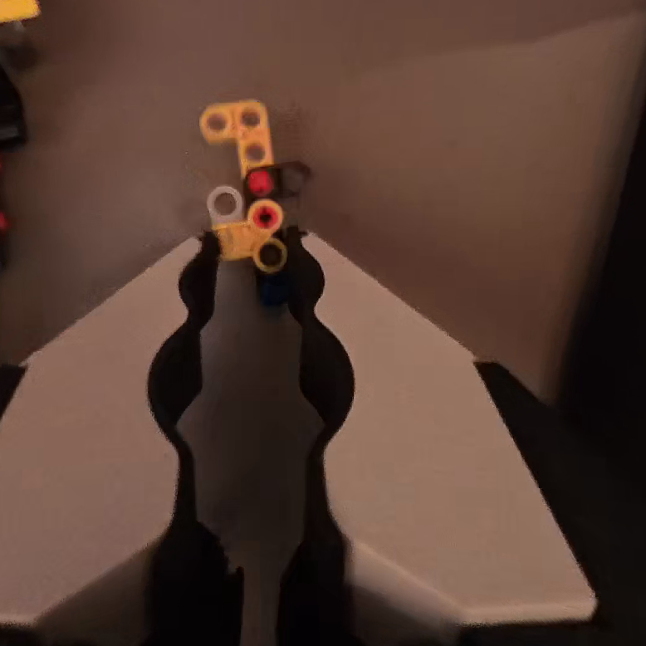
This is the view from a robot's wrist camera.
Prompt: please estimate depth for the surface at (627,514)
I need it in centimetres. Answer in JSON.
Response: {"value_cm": 7.8}

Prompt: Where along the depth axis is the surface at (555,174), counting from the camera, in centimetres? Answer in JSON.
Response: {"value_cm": 17.6}

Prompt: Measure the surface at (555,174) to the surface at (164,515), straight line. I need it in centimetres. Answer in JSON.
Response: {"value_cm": 14.2}

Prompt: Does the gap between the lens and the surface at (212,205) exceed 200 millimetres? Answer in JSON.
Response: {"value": false}

